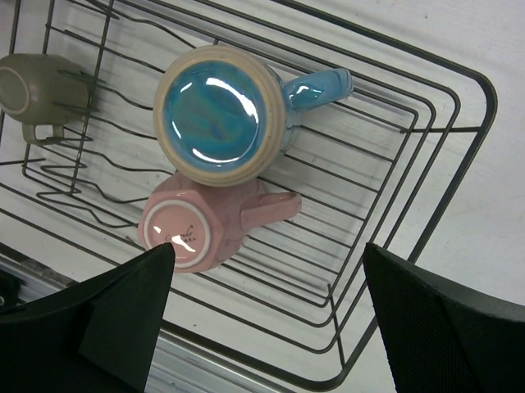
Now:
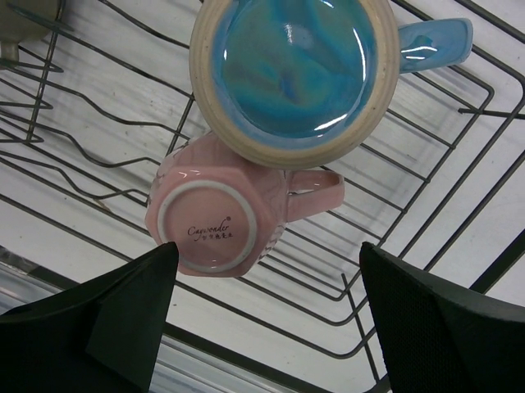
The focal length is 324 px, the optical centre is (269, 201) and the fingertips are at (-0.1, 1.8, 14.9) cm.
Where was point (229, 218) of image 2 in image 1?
[192, 226]
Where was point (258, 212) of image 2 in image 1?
[210, 220]
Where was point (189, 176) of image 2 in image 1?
[162, 198]
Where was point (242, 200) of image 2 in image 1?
[198, 212]
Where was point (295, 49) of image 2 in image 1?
[217, 106]
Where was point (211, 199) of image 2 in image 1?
[178, 213]
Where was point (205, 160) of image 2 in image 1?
[172, 186]
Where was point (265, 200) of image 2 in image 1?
[214, 211]
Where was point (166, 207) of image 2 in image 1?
[149, 221]
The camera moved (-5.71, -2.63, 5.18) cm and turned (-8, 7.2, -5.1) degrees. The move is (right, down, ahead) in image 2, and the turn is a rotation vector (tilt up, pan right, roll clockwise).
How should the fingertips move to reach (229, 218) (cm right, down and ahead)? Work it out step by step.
Same point in image 1: (192, 226)
Lens distortion: small
Corrected for the turn = (192, 226) rotated by (8, -7.2, 5.1) degrees = (147, 172)
Shift in x = 147 - 229 = -82 px
Pixels from centre = 147 - 269 = -122 px
Depth = (focal length * move right - pixels from centre * move ahead) / shift = (324 * (-5.71) - (-122) * 5.18) / (-82) = (-1850.04 - (-631.96)) / (-82) = -1218.08 / (-82) = 14.9 cm
Right of the camera = (x - centre x) * depth / focal length = (229 - 269) * 14.9 / 324 = -1.8 cm
Down from the camera = (y - centre y) * depth / focal length = (218 - 201) * 14.9 / 324 = 0.8 cm
From the fingertips = (right, down, depth) - fingertips = (-1.8, 0.8, 14.9) - (-0.1, 1.8, 14.9) = (-1.7, -1.0, 0.0) cm
If I closed now, would that point be between the fingertips? maybe
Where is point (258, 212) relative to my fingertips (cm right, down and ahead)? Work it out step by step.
Same point in image 1: (210, 220)
Lens distortion: small
Corrected for the turn = (210, 220) rotated by (8, -7.2, 5.1) degrees = (167, 167)
Shift in x = 167 - 258 = -91 px
Pixels from centre = 167 - 269 = -102 px
Depth = (focal length * move right - pixels from centre * move ahead) / shift = (324 * (-5.71) - (-102) * 5.18) / (-91) = (-1850.04 - (-528.36)) / (-91) = -1321.68 / (-91) = 14.5 cm
Right of the camera = (x - centre x) * depth / focal length = (258 - 269) * 14.5 / 324 = -0.5 cm
Down from the camera = (y - centre y) * depth / focal length = (212 - 201) * 14.5 / 324 = 0.5 cm
From the fingertips = (right, down, depth) - fingertips = (-0.5, 0.5, 14.5) - (-0.1, 1.8, 14.9) = (-0.4, -1.3, -0.4) cm
If I closed now, would that point be between the fingertips? maybe
